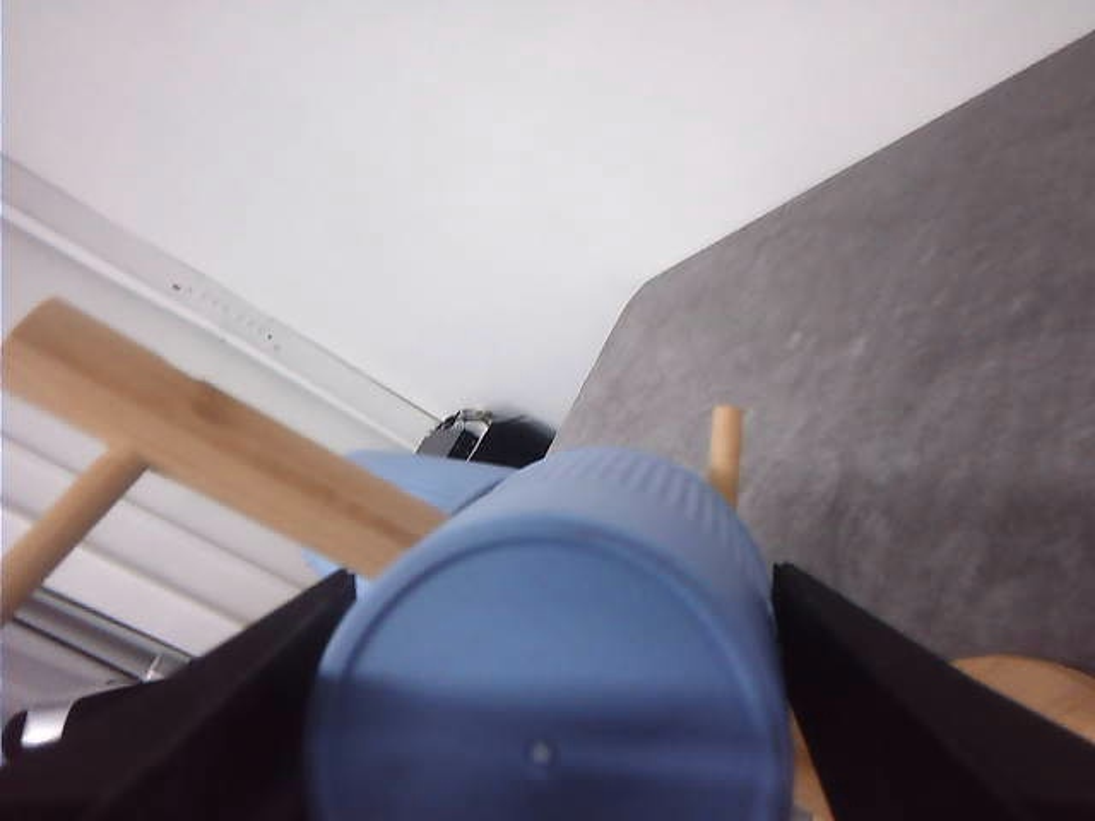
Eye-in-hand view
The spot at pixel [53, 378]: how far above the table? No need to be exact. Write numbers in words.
thirteen inches
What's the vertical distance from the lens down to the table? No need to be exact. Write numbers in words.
eleven inches
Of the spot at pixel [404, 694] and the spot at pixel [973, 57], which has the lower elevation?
the spot at pixel [973, 57]
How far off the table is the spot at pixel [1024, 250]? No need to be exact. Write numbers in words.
zero inches
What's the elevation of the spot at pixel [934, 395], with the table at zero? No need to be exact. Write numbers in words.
zero inches
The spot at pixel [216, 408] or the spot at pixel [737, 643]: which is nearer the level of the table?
the spot at pixel [737, 643]
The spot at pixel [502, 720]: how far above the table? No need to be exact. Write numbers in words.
nine inches
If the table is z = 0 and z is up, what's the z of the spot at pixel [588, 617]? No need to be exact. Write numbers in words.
nine inches
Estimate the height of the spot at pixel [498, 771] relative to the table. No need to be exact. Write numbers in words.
nine inches
